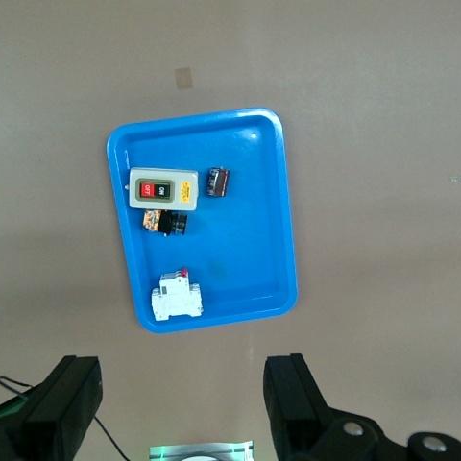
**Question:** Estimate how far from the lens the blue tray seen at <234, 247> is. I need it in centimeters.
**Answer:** Approximately 61.6 cm

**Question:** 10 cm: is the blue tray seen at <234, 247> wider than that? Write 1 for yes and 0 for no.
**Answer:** 1

